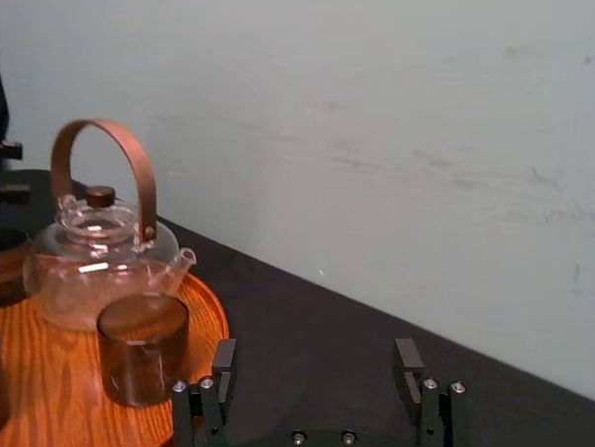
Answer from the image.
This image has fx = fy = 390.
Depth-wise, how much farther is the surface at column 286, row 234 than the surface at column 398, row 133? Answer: roughly 11.3 centimeters
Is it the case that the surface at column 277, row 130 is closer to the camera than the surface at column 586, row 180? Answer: nope
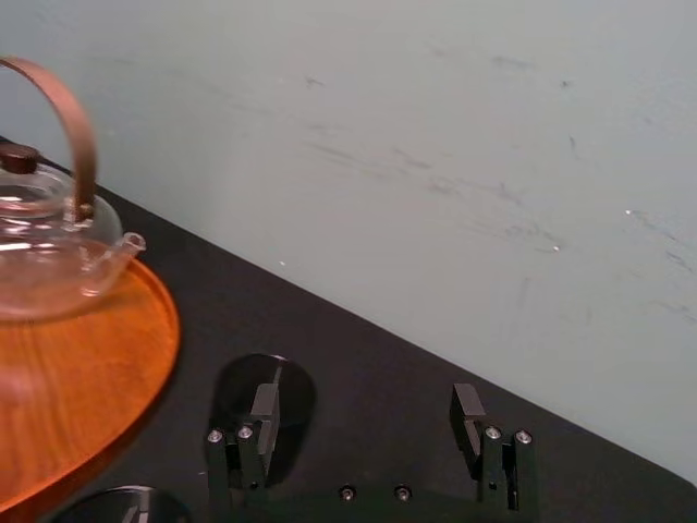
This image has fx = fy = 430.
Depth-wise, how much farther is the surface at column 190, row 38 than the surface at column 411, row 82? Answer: roughly 7.5 centimeters
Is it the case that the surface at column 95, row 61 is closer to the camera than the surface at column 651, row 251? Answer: nope
